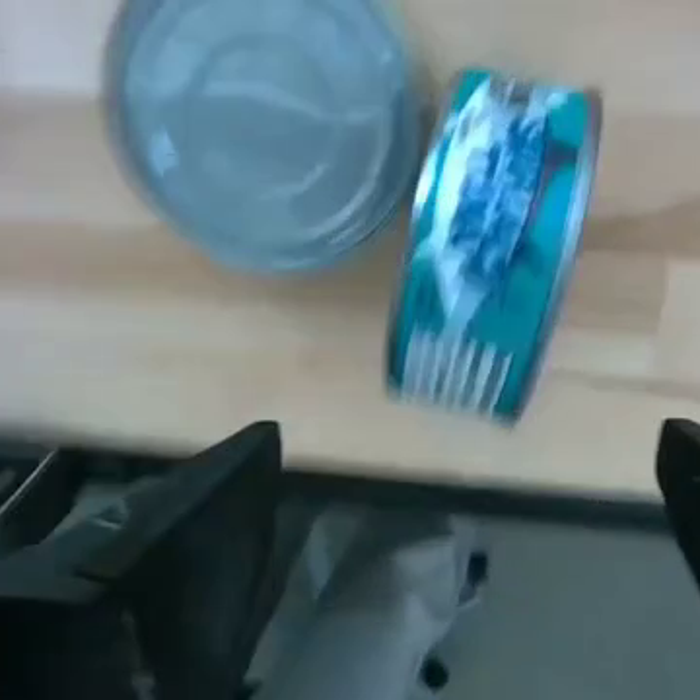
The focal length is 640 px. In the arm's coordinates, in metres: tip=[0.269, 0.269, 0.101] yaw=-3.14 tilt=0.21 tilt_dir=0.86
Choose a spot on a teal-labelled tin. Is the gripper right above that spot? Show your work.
Teal-labelled tin: pixel (490, 245)
Where the gripper would land: (493, 374)
Offset right in the picture ≈ -0.002 m
Offset up in the picture ≈ 0.027 m
Picture right, in the arm's axes = (cos(yaw), sin(yaw)) = (cos(-3.14), sin(-3.14)) = (-1.000, -0.002)
Picture up, in the arm's axes = (-sin(yaw), cos(yaw)) = (0.002, -1.000)
Move = offset right * picture right + offset up * picture up = -0.002 * (-1.000, -0.002) + 0.027 * (0.002, -1.000) = (0.002, -0.027) m
Target = tip + move = (0.269, 0.269) + (0.002, -0.027) = (0.271, 0.242) m
Length of the move = sqrt(0.002^2 + (-0.027)^2) = 0.027 m
Lined up (within 0.02 m)? 0.027 >= 0.02, so no
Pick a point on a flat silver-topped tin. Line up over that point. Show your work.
Flat silver-topped tin: pixel (257, 127)
Where the gripper would land: (493, 374)
Offset right in the picture ≈ -0.066 m
Offset up in the picture ≈ 0.038 m
Picture right, in the arm's axes = (cos(yaw), sin(yaw)) = (cos(-3.14), sin(-3.14)) = (-1.000, -0.002)
Picture up, in the arm's axes = (-sin(yaw), cos(yaw)) = (0.002, -1.000)
Move = offset right * picture right + offset up * picture up = -0.066 * (-1.000, -0.002) + 0.038 * (0.002, -1.000) = (0.066, -0.038) m
Target = tip + move = (0.269, 0.269) + (0.066, -0.038) = (0.335, 0.231) m
Length of the move = sqrt(0.066^2 + (-0.038)^2) = 0.076 m
Lined up before the move (within 0.02 m)? 0.076 >= 0.02, so no
